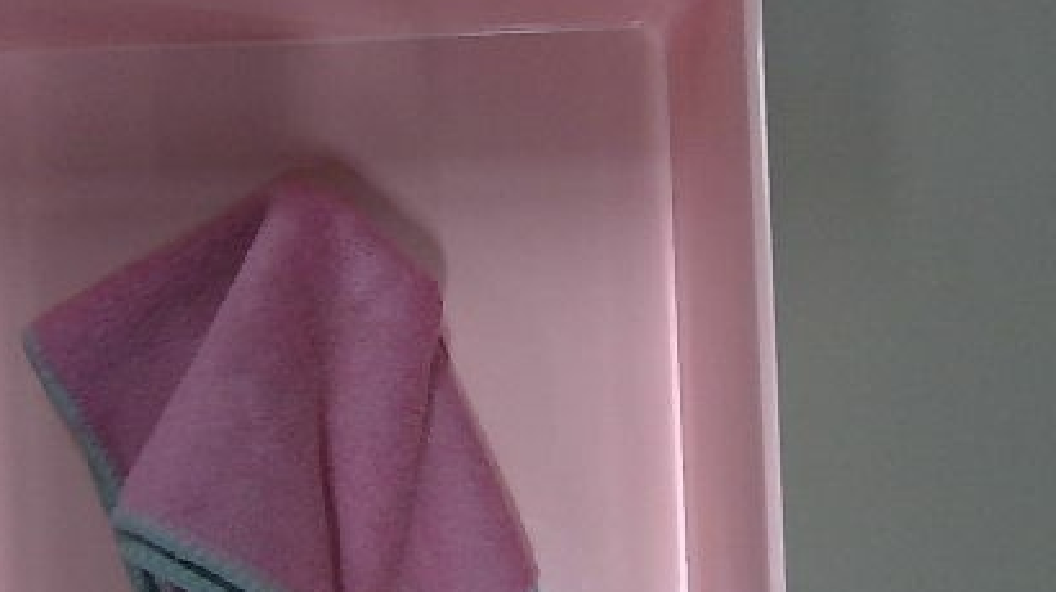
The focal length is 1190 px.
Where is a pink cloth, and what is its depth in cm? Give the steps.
Position in the image: (256, 392)
Edges: (126, 560), (471, 424)
Size in the image = √((471 - 126)² + (560 - 424)²) = 371 px
Physical size ≈ 10.8 cm
Distance from the camera = focal length · physical size / size in the image = 1190 · 10.8 / 371 = 34.6 cm
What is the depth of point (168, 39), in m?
0.363
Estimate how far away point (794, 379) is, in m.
0.376
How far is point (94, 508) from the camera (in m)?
0.373
